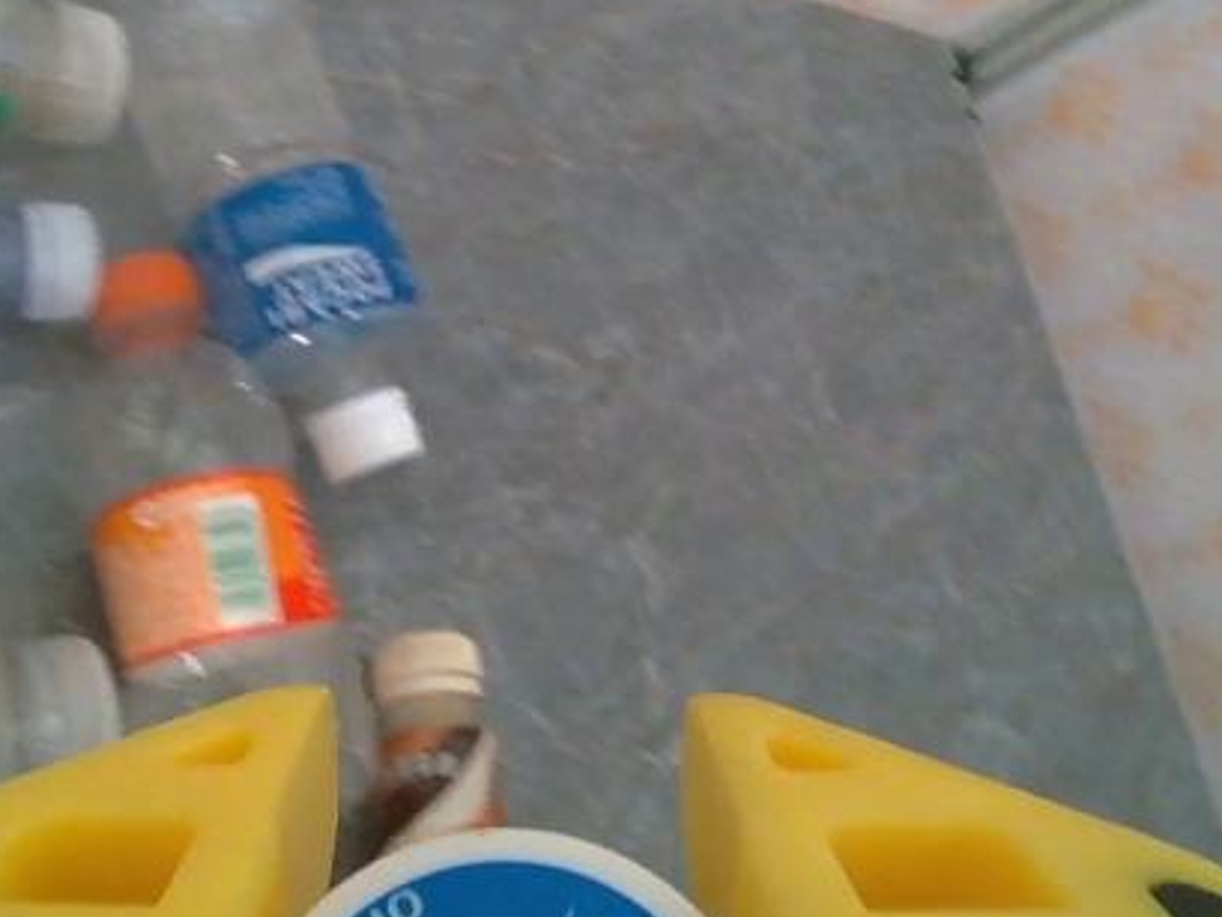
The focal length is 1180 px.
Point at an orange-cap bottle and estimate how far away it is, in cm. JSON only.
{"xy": [219, 595], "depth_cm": 28.5}
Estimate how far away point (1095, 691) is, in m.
0.573
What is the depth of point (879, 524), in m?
0.527
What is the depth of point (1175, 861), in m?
0.065
